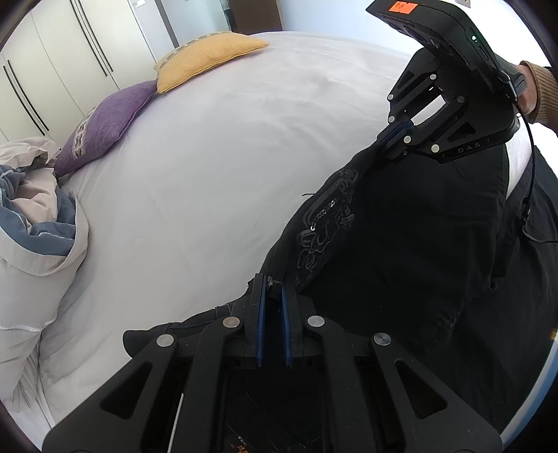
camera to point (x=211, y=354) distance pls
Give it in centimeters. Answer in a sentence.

Point (x=211, y=354) lies at roughly 5.9cm from the camera.

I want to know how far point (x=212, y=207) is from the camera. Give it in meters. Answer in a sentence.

Seen from the camera, point (x=212, y=207) lies at a depth of 0.234m.

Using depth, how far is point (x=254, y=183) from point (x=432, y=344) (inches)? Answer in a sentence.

The segment joining point (x=254, y=183) and point (x=432, y=344) has a length of 9.6in.

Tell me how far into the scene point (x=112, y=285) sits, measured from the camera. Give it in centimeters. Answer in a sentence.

In camera coordinates, point (x=112, y=285) has a depth of 20.3cm.

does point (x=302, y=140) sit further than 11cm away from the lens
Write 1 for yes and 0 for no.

1

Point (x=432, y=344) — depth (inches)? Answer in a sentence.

The z-distance from the camera to point (x=432, y=344) is 4.8in.

